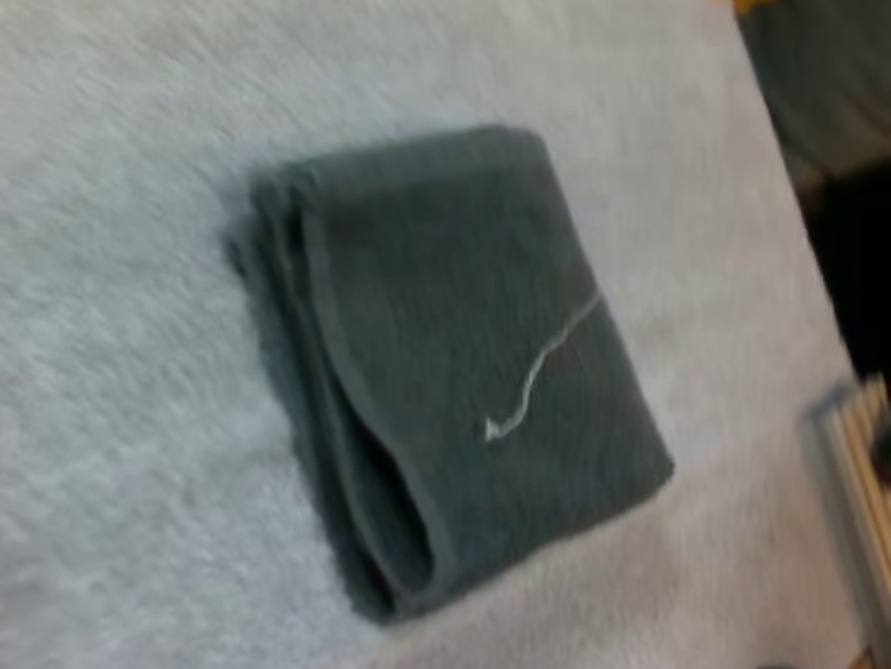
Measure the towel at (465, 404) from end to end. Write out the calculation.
Actual size ≈ 14.5 cm
Endpoints: (374, 150), (520, 558)
Size in the image = √((520 - 374)² + (558 - 150)²) = 433 px
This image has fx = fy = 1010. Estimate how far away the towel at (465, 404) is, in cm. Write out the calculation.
Distance from the camera = focal length × actual size / size in the image = 1010 × 14.5 / 433 = 33.8 cm
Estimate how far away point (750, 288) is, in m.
0.530
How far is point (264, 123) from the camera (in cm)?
33.5
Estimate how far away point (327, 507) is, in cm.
31.8
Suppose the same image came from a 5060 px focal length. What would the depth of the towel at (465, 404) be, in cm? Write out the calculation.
Distance from the camera = focal length × actual size / size in the image = 5060 × 14.5 / 433 = 169.4 cm
